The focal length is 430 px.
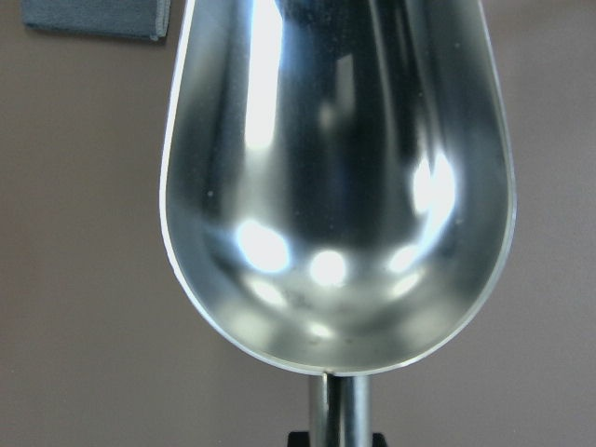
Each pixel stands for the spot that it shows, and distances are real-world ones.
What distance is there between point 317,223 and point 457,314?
0.043 metres

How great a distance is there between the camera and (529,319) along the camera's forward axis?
1.204 ft

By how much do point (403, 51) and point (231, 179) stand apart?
0.058m

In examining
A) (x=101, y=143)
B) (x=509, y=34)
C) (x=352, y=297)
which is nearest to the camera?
(x=352, y=297)

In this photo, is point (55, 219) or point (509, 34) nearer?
point (509, 34)

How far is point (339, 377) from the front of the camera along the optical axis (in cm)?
9.3

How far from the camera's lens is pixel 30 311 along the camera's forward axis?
39.0 cm

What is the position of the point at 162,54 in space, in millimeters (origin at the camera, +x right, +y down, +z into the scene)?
(-114, -140, 360)

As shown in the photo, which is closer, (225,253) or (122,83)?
(225,253)

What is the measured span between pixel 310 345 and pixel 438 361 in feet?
1.020

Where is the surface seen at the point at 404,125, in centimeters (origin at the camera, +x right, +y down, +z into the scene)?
(2.9, -2.7, 11.8)

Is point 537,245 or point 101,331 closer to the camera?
point 537,245

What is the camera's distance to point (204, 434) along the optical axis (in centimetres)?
39.4

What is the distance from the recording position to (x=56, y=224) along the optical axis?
380 millimetres

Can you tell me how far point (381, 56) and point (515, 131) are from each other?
0.281m

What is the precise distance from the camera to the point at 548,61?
1.128 ft

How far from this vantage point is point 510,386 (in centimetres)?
37.4

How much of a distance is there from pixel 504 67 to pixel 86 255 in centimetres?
38.8

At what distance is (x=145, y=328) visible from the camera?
38.6cm

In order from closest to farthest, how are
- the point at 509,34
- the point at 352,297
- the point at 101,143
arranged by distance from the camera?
the point at 352,297, the point at 509,34, the point at 101,143

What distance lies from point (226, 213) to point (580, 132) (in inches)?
13.69

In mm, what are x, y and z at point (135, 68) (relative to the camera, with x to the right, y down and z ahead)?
(-138, -129, 362)

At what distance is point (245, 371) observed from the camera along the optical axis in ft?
1.265
